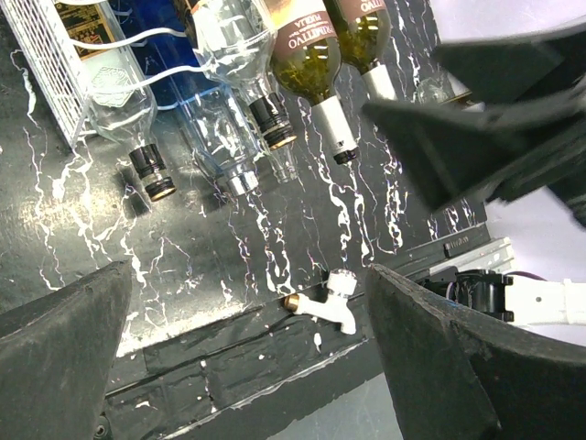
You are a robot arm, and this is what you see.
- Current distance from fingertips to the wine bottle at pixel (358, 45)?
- About 37.9cm from the wine bottle at pixel (358, 45).
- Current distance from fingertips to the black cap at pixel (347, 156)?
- About 29.8cm from the black cap at pixel (347, 156).
